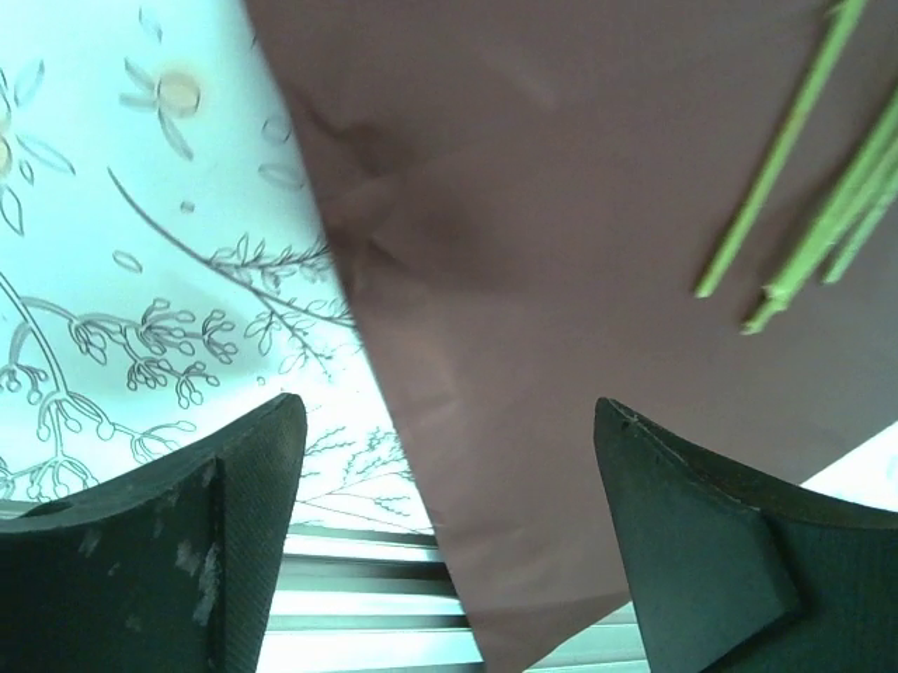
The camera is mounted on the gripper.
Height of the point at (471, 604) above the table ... 0.0 centimetres
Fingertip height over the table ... 3.5 centimetres
